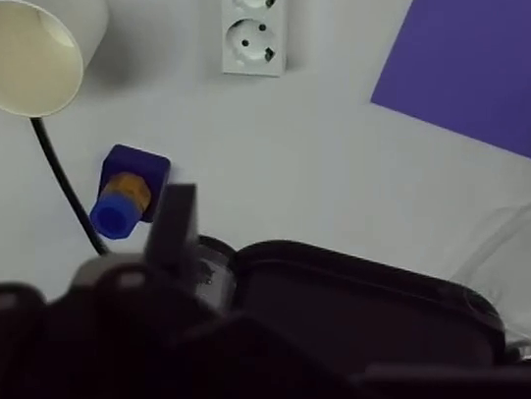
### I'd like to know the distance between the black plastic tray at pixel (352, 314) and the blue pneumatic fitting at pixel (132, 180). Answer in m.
0.232 m.

